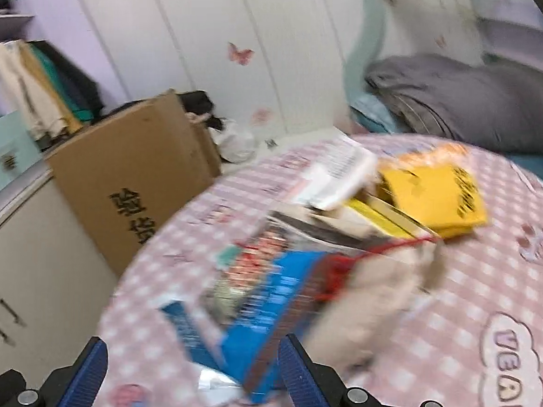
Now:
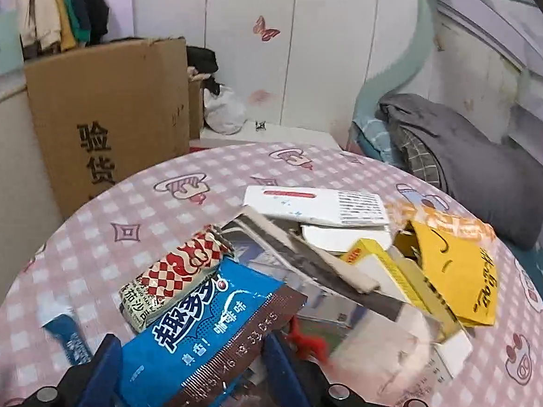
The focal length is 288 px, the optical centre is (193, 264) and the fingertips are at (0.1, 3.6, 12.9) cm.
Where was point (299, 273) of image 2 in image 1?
[320, 241]
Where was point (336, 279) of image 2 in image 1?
[343, 236]
